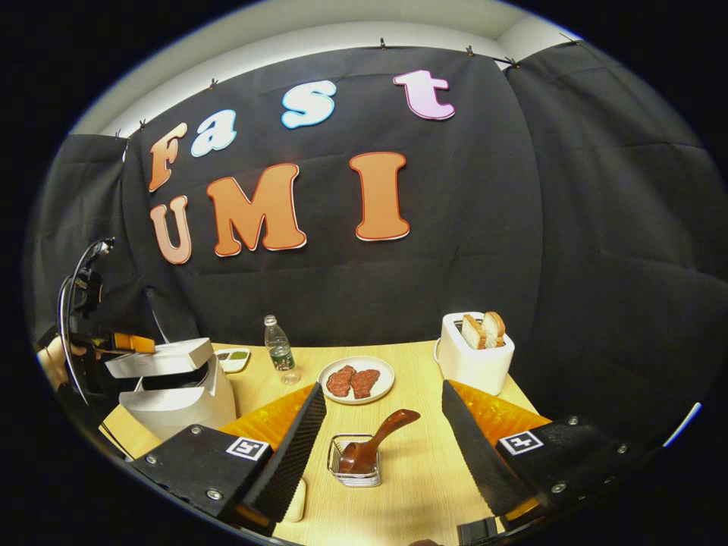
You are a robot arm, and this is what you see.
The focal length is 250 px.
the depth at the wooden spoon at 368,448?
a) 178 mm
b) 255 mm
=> b
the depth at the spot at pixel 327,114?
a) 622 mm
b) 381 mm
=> a
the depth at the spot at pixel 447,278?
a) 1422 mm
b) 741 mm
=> b
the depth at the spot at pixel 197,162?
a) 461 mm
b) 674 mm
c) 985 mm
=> b
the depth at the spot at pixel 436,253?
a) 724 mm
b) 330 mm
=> a
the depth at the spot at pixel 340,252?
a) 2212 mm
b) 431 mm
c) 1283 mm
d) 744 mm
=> d
